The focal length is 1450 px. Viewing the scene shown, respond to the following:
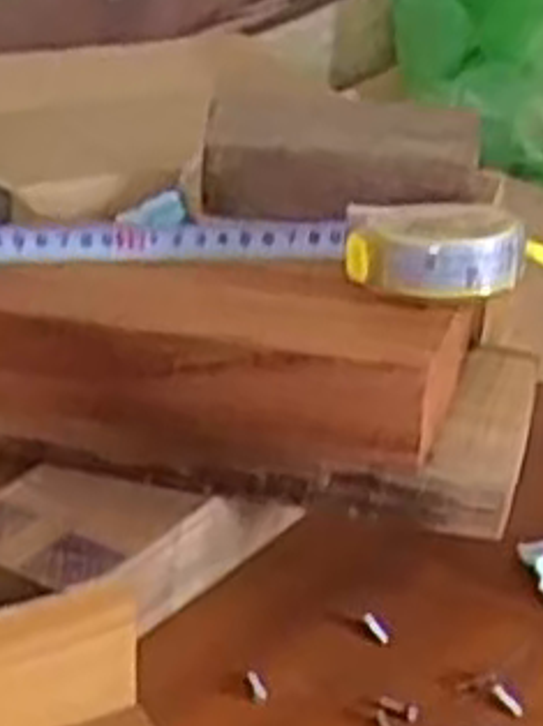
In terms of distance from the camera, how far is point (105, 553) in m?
0.60

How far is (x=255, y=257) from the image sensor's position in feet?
2.08

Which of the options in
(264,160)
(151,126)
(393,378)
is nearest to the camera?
(393,378)

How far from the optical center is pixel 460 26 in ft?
5.26

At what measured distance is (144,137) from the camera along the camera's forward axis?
55.93 inches

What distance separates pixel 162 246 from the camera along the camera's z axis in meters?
0.64

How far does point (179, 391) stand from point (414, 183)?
6.97 inches

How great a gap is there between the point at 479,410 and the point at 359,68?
1049 mm

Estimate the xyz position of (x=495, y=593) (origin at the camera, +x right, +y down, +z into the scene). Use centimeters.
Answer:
(10.0, 10.3, 65.3)

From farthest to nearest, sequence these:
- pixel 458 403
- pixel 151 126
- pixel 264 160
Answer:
1. pixel 151 126
2. pixel 264 160
3. pixel 458 403

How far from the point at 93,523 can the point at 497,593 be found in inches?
7.21

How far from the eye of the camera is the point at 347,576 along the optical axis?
0.66m

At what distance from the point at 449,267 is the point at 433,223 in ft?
0.08

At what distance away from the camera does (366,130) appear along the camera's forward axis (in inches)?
28.33

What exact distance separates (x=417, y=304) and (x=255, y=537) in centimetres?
13.8

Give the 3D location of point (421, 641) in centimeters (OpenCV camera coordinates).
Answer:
(6.4, 11.8, 61.3)

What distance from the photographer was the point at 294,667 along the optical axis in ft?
1.93

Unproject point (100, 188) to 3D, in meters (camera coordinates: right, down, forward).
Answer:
(-0.146, -0.148, 1.248)

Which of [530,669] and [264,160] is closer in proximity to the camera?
[530,669]

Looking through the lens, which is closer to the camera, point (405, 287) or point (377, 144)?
point (405, 287)

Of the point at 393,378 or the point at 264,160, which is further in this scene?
the point at 264,160

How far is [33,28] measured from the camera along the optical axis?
140.7 cm

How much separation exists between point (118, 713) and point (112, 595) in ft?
0.19
